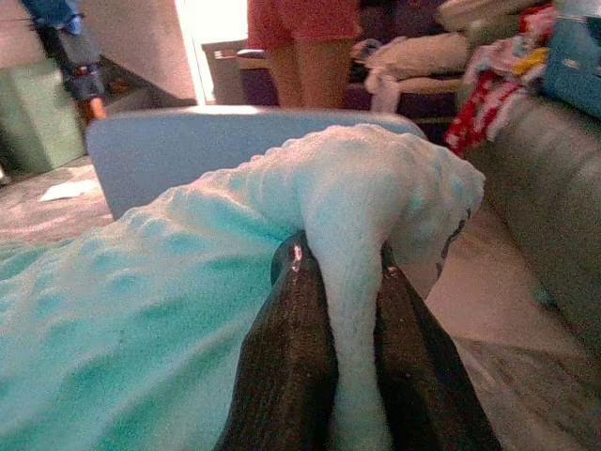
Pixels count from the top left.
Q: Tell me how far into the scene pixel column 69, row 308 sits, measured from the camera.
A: 10.6cm
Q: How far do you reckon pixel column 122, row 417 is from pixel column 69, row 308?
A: 4.1cm
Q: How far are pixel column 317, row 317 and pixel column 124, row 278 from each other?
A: 7.1cm
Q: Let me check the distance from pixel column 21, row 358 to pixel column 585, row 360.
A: 106.9cm
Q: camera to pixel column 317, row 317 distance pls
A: 6.5cm
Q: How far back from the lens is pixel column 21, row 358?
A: 9.7cm
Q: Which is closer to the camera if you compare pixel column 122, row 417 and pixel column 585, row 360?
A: Pixel column 122, row 417
